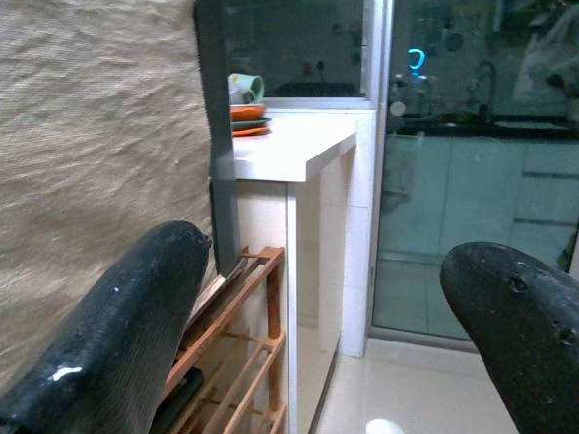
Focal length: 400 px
camera-to-point <182, 61> distance (centimetres) ... 39.2
nearer to lens (point <194, 14> / point <38, 169>) ... point <38, 169>
point <55, 64> depth value (centimetres) ... 26.2
distance camera to point <566, 108> (centimetres) ... 102.4
depth reading for point <58, 217> (centimetres) ... 27.0
distance camera to point <163, 136> (centimetres) ... 36.9
true distance point <163, 136> to point <182, 61> (centimetres) ... 8.2
